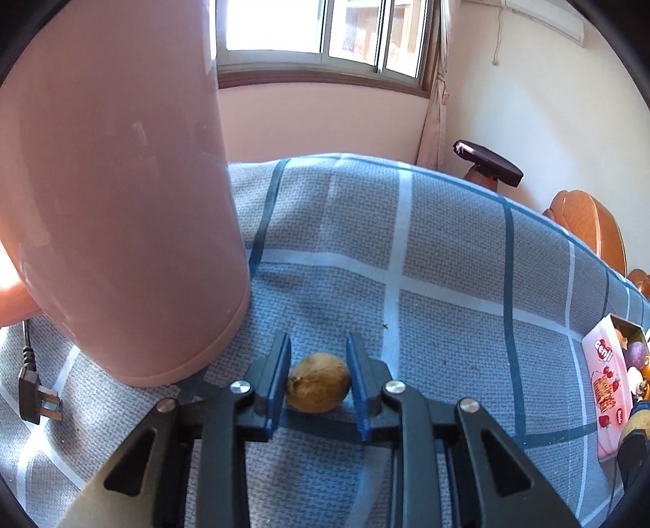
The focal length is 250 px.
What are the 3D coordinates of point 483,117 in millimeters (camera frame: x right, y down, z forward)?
(1471, -1430, 1490)

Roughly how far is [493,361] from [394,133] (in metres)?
1.794

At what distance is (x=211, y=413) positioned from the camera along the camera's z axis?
0.063 meters

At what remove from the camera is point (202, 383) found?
4.61 inches

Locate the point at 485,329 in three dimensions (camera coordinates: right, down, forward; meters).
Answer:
(0.122, 0.038, 0.148)

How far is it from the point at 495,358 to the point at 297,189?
19.5 cm

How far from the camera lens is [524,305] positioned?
15.6cm

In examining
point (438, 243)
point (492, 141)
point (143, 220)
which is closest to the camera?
point (143, 220)

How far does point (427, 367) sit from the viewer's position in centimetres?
13.0

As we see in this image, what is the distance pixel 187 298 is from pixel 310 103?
1.129 metres

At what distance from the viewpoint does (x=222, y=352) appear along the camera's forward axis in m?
0.132

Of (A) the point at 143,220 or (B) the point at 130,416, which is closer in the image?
(A) the point at 143,220

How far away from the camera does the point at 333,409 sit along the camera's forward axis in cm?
11.1

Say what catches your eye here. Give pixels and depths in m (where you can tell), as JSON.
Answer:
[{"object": "tall pink kettle", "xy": [114, 202], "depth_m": 0.057}, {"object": "tin", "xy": [605, 374]}, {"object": "small brown fruit", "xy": [319, 382], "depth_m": 0.093}, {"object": "blue checked cloth", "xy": [447, 251], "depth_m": 0.165}]

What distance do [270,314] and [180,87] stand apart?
0.131m

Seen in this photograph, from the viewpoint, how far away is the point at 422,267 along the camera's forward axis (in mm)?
165

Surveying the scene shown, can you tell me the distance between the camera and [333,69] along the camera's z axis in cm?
89.0
